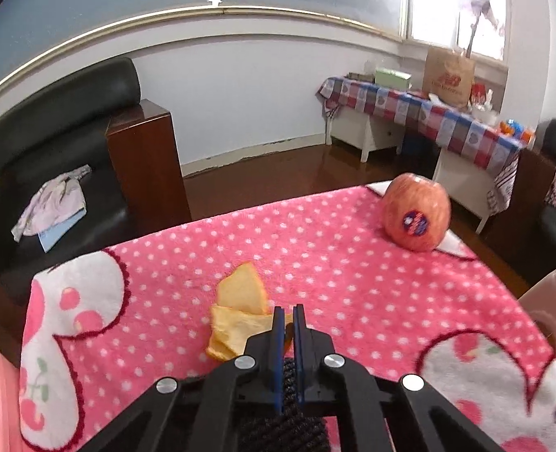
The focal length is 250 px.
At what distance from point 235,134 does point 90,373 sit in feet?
4.916

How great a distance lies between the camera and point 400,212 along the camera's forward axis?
0.220 m

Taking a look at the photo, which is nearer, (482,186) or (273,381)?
(273,381)

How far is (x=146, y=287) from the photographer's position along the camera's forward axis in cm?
20.6

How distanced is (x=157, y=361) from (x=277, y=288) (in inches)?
4.57

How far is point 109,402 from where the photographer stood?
12.0 cm

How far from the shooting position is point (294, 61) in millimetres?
1345

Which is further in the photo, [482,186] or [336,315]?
[482,186]

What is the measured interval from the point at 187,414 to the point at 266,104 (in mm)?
1606

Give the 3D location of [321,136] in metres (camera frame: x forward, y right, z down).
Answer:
(1.789, 0.315, -0.679)

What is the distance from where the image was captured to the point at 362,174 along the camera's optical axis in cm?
146.6

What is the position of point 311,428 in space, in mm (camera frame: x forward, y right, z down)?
(104, 17, 109)

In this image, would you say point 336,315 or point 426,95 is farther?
point 426,95

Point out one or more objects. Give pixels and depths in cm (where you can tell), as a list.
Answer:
- orange peel [238,312]: 17.0 cm
- black armchair [66,136]
- pink dotted blanket [332,275]: 21.9 cm

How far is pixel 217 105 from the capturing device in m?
1.299

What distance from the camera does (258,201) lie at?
123.0 cm

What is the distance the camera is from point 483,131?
794 millimetres

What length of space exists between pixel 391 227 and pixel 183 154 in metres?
1.376
